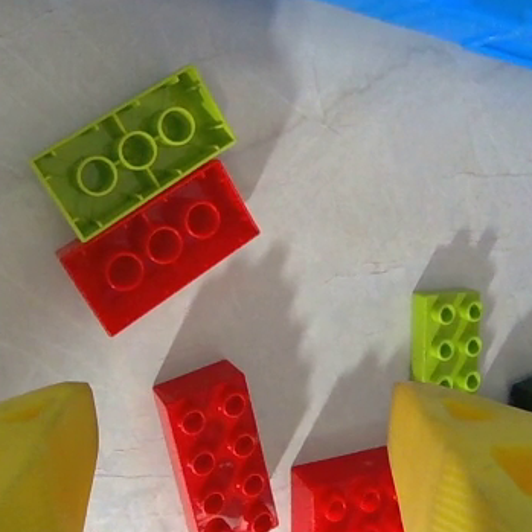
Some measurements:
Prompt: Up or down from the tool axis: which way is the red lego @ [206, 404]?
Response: down

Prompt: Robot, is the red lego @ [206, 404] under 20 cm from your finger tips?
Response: yes

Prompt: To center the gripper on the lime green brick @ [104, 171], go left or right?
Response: left

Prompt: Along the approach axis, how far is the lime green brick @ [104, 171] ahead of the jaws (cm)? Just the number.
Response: 11.4

